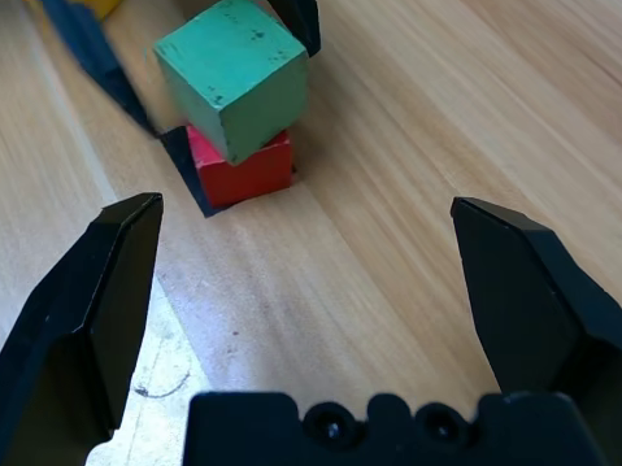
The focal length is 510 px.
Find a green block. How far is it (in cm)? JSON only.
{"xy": [233, 64], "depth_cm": 18.7}
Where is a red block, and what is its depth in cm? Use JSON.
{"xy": [264, 174], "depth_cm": 22.7}
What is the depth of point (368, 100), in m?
0.266
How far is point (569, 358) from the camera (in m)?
0.081
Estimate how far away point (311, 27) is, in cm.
21.2
